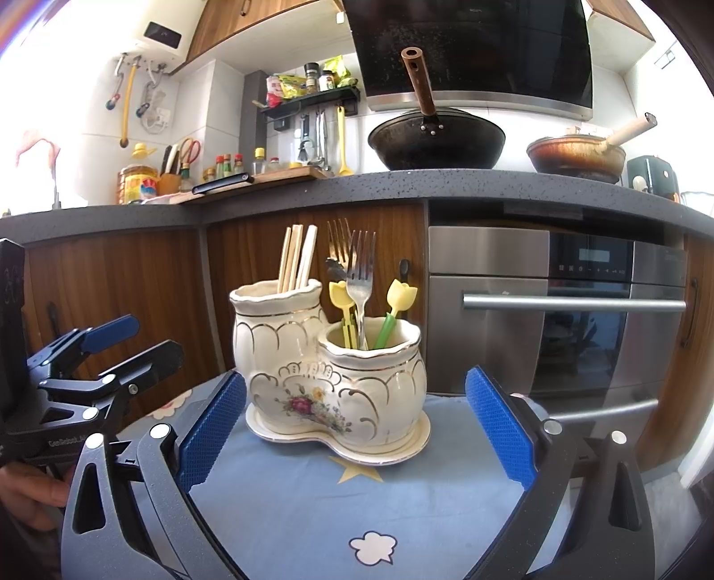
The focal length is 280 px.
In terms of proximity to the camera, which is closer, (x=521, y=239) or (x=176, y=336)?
(x=521, y=239)

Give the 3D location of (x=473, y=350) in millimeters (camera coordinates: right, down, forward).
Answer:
(192, 92, 421)

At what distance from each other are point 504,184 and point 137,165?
1040 mm

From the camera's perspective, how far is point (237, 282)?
1.764 feet

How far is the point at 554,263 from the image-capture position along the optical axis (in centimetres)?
35.1

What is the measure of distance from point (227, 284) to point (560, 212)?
26.68 inches

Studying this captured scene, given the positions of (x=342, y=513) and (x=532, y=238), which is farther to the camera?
(x=532, y=238)

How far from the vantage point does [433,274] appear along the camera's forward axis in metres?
0.420

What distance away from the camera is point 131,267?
37.1 cm

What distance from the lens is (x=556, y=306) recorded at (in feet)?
1.064

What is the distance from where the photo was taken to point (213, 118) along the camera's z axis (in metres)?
0.821

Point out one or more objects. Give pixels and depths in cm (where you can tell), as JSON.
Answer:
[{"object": "blue cloth", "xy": [357, 504], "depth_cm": 16.6}, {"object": "steel oven", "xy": [558, 312]}, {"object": "white ceramic two-cup utensil holder", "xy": [330, 379], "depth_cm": 19.3}]

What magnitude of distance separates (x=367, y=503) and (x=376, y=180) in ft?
1.300

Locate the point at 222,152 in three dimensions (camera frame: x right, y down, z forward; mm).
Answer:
(-550, -577, 910)

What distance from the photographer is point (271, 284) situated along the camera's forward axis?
27.1 cm

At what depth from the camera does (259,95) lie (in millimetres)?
922

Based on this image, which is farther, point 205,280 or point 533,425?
point 205,280

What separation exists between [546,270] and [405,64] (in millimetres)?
389
